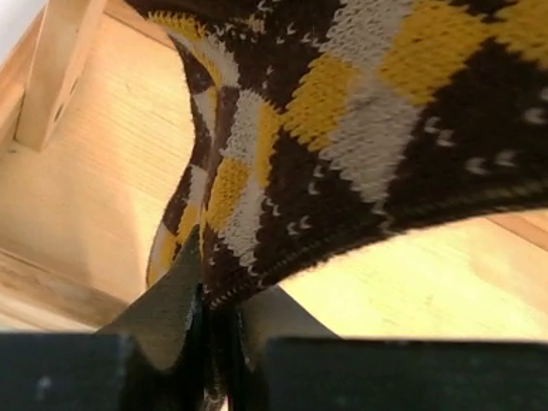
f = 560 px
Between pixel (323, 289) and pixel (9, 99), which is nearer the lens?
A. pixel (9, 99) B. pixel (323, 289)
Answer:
A
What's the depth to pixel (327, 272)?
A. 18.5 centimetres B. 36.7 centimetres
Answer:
B
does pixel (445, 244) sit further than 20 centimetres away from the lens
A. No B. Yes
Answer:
B
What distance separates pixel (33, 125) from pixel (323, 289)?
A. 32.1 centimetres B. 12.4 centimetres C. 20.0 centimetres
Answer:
C
